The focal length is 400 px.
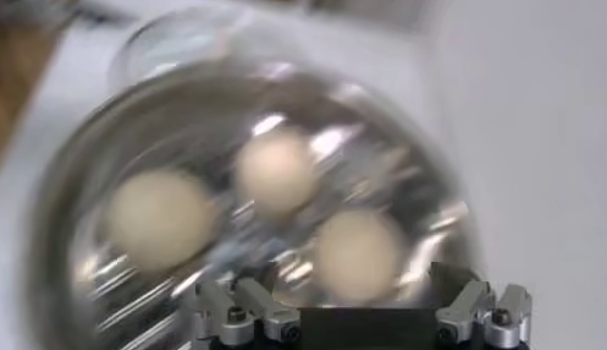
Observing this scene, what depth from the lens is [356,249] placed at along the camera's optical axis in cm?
31.1

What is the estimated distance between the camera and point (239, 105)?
364mm

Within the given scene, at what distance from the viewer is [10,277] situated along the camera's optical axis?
1.421 ft

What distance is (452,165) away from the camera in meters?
0.626

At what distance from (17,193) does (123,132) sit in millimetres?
259

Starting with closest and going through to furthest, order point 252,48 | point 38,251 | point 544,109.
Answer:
point 38,251
point 544,109
point 252,48

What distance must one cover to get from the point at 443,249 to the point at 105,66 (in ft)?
1.792

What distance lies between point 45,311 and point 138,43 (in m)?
0.487

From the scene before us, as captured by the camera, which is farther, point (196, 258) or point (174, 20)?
point (174, 20)

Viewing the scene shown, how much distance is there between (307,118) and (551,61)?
309mm

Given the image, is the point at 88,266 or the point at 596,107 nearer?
the point at 88,266

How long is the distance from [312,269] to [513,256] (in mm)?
283

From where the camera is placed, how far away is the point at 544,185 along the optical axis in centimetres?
43.2

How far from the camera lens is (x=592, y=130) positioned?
37.7cm

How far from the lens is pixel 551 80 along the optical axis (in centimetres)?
44.0

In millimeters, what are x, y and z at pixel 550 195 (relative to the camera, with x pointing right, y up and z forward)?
(274, -22, 420)

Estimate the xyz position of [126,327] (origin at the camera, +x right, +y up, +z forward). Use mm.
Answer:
(-123, -107, 290)

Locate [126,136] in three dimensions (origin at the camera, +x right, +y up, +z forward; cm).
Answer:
(-13.4, 2.9, 31.7)

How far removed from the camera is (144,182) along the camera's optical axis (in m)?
0.309

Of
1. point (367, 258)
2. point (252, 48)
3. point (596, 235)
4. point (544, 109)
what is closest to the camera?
point (367, 258)

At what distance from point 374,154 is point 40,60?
160.5 centimetres

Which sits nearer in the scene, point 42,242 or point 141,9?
point 42,242

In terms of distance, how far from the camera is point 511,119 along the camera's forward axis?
0.502 metres
